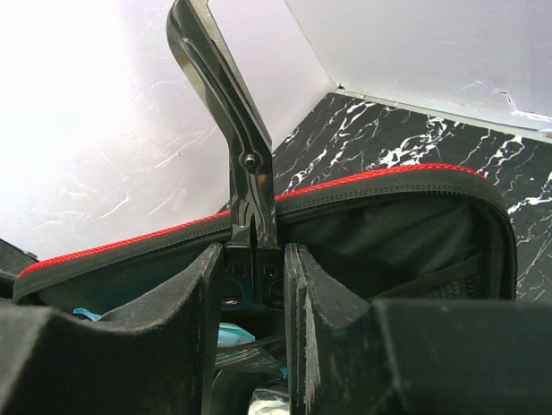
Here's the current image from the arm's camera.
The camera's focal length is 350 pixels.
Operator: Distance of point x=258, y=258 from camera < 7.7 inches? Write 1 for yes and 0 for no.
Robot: 1
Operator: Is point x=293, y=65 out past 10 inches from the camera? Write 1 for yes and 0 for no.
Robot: 1
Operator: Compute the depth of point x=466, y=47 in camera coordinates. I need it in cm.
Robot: 43.3 centimetres
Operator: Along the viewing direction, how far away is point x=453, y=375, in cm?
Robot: 3.0 centimetres
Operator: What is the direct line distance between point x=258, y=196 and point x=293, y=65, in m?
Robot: 0.628 metres
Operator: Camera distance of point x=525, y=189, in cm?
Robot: 39.2 centimetres
